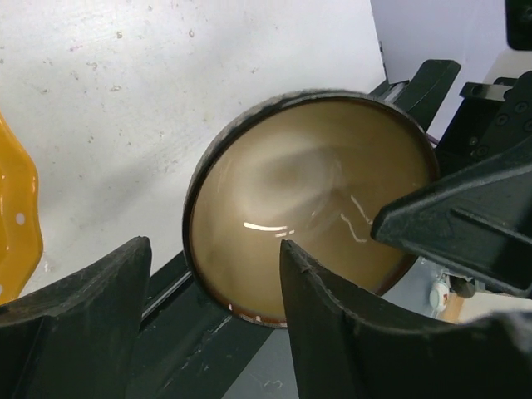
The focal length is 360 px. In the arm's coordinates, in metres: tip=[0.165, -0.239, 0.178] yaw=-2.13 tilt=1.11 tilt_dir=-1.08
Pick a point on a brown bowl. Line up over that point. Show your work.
Brown bowl: at (322, 154)
Going straight down, the gripper lands at: (201, 243)
Error right in the image: about 0.048 m
Error up in the image: about 0.041 m
Image right, in the arm's axes = (cos(yaw), sin(yaw)) = (cos(-2.13), sin(-2.13)) = (-0.531, -0.848)
Image up, in the arm's axes = (-sin(yaw), cos(yaw)) = (0.848, -0.531)
Move = error right * image right + error up * image up = 0.048 * (-0.531, -0.848) + 0.041 * (0.848, -0.531) = (0.009, -0.062) m
Goal = tip + move = (0.165, -0.239) + (0.009, -0.062) = (0.174, -0.301) m
Length of the move = sqrt(0.009^2 + (-0.062)^2) = 0.063 m
Lined up to begin with (within 0.02 m)? 0.063 >= 0.02, so no
